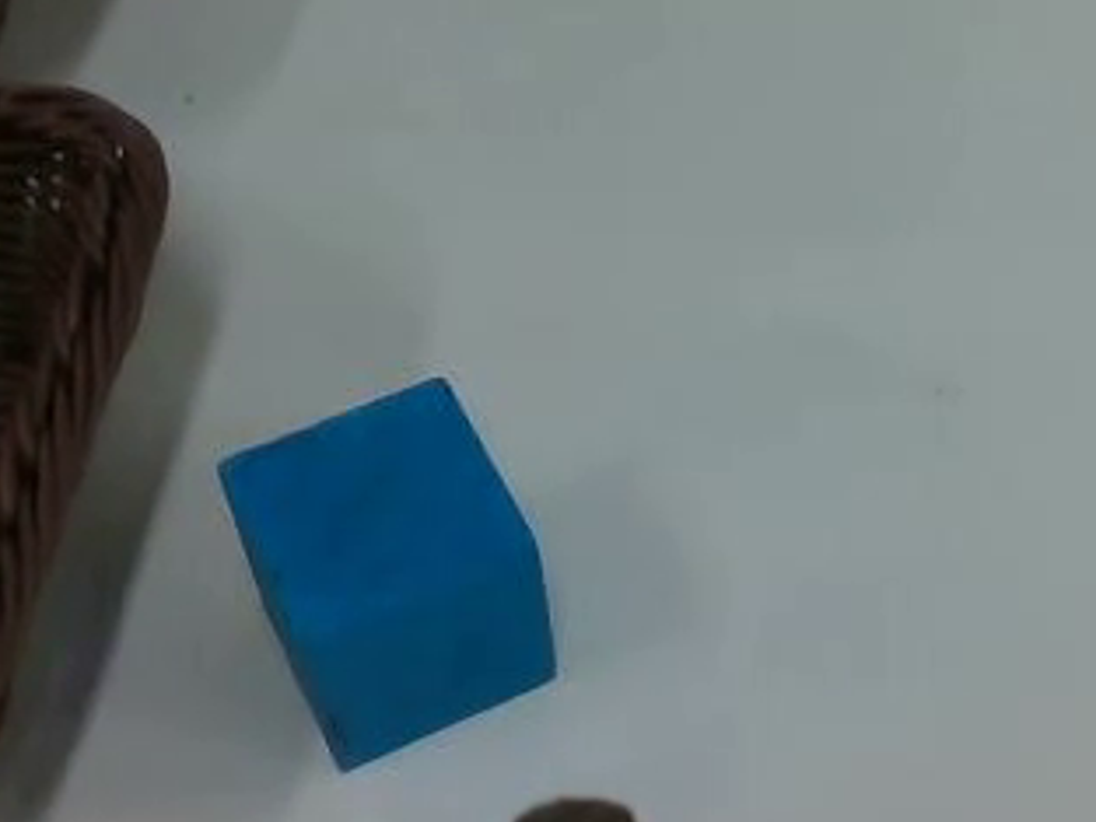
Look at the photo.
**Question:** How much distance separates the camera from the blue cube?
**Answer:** 0.406m.

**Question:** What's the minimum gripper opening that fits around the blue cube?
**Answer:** 0.052m.

